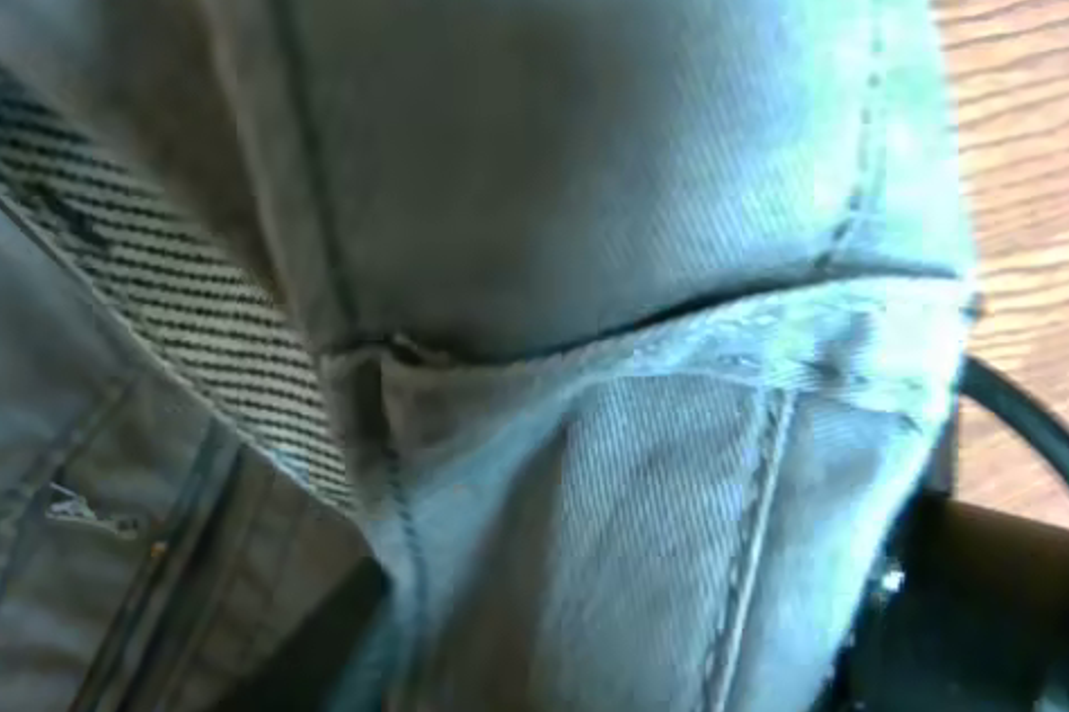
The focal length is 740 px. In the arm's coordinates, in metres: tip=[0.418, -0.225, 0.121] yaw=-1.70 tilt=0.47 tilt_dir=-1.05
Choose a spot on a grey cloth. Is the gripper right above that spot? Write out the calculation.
Grey cloth: at (549, 136)
Where the gripper would land: (520, 574)
Error right in the image ≈ 0.002 m
Error up in the image ≈ 0.056 m
Image right, in the arm's axes = (cos(yaw), sin(yaw)) = (cos(-1.70), sin(-1.70)) = (-0.129, -0.992)
Image up, in the arm's axes = (-sin(yaw), cos(yaw)) = (0.992, -0.129)
Move = error right × image right + error up × image up = 0.002 × (-0.129, -0.992) + 0.056 × (0.992, -0.129) = (0.055, -0.009) m
New position = tip + move = (0.418, -0.225) + (0.055, -0.009) = (0.473, -0.234) m
Distance to move = √(0.055² + (-0.009)²) = 0.056 m
Lined up (within 0.02 m)? 0.056 ≥ 0.02, so no
